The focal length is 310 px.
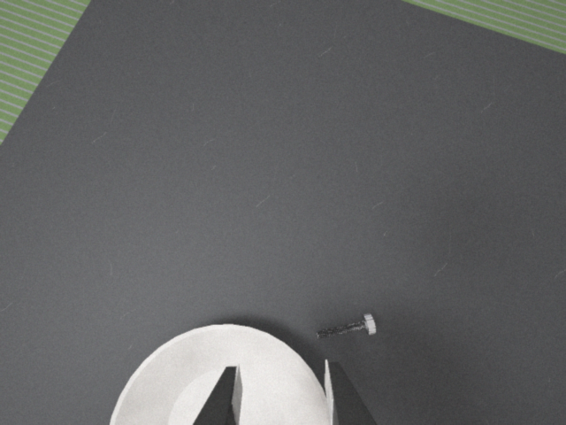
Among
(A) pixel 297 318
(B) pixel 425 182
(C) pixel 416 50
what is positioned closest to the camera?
(A) pixel 297 318

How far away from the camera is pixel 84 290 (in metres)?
0.241

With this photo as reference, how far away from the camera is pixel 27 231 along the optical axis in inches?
9.85

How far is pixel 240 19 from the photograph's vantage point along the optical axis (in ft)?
0.962

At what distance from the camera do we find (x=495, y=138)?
27.0cm

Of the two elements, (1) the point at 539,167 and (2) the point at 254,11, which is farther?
(2) the point at 254,11

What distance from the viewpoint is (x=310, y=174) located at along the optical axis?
0.262 m

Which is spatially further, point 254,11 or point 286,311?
point 254,11

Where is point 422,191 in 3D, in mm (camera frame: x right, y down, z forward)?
(115, -17, 260)

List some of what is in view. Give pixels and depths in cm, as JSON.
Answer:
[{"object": "bolt", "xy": [350, 328], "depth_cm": 22.8}]

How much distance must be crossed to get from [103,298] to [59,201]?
0.088 meters

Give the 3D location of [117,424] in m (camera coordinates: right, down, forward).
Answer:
(-0.107, 0.137, 0.203)

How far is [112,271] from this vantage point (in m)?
0.244

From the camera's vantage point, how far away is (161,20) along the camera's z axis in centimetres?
29.2

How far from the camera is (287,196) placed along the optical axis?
258 mm

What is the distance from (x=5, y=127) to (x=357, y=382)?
1200mm

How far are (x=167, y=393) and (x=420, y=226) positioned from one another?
0.741 feet

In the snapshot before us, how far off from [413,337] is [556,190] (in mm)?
173
